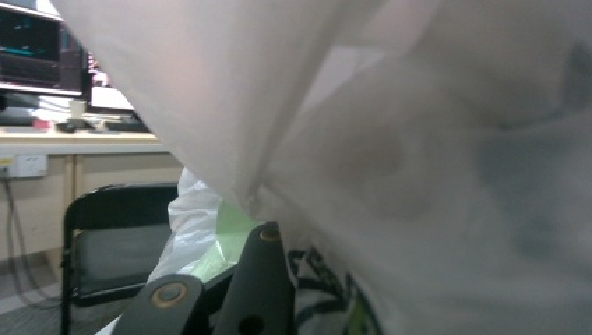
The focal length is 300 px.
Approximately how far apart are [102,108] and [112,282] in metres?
0.952

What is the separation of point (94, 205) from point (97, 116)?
954 mm

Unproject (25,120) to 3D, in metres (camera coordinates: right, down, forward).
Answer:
(-1.140, -0.196, 1.271)

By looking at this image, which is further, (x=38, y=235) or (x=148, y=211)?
(x=38, y=235)

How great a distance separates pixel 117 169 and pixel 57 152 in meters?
0.235

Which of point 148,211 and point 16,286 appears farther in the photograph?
point 16,286

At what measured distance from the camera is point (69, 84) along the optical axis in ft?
4.771

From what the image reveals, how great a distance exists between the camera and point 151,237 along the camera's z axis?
3.883 feet

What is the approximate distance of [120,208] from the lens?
85.0 cm

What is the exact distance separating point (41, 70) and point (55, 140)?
0.450 meters

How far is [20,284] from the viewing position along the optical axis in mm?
1263

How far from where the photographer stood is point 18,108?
143.6 cm

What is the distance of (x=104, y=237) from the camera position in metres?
1.118

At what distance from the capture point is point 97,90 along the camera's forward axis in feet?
4.777

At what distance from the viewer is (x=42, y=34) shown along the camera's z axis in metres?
1.352

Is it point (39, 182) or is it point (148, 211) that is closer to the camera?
point (148, 211)

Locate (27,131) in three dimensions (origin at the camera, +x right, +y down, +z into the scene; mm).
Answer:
(-1061, -139, 1189)
